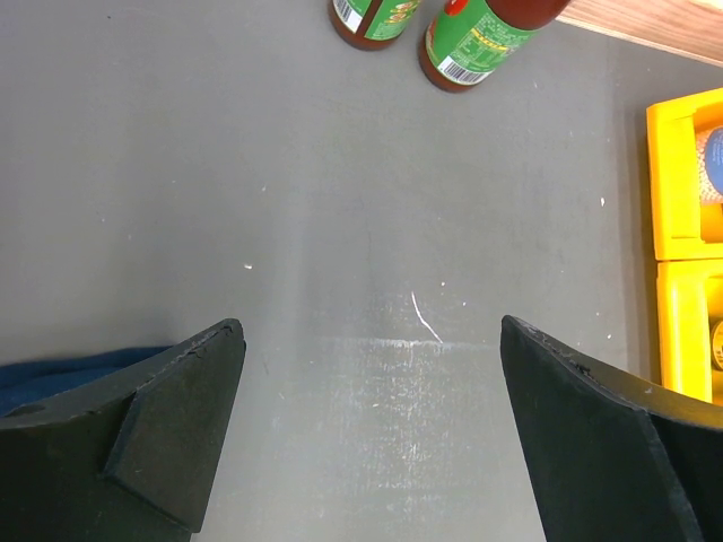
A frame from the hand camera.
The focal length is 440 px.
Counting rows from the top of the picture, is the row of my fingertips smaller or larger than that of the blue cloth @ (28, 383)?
The row number is smaller for the fingertips.
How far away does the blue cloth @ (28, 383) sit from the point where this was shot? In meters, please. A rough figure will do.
0.21 m or so.
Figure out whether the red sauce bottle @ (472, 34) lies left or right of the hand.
My answer: right.
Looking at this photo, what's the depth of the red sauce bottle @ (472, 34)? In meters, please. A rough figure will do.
I'd estimate 0.25 m.
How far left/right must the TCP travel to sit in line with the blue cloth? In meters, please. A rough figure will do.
0.17 m to the left to line up with the blue cloth.
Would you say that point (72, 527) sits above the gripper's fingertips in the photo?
No.
